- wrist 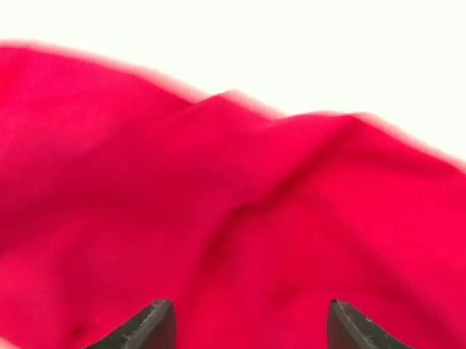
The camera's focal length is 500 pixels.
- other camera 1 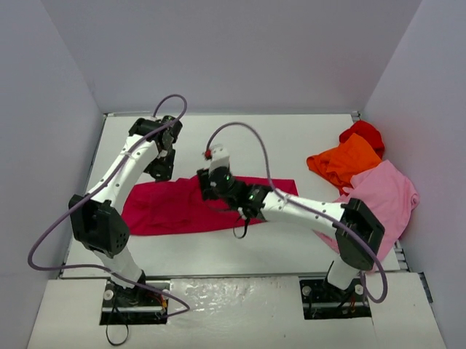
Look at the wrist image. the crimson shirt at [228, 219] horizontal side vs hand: left
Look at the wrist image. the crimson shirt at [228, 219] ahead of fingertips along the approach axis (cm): 14
